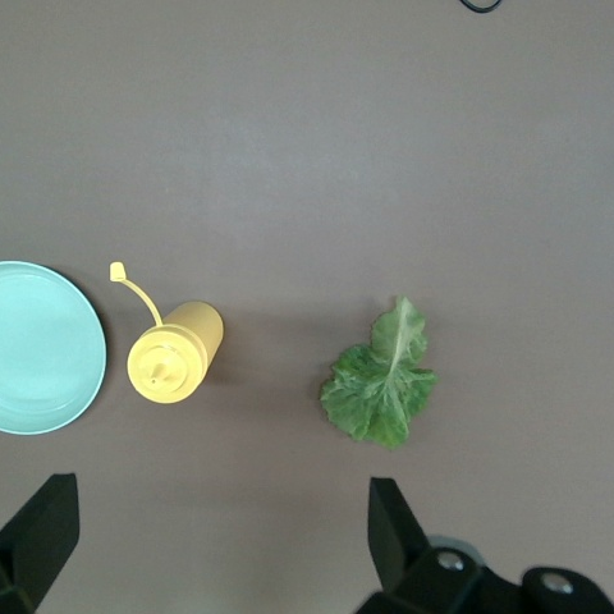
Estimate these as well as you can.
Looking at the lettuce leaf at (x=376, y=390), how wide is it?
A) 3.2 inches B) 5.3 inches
B) 5.3 inches

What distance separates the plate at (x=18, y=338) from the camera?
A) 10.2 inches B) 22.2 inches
B) 22.2 inches

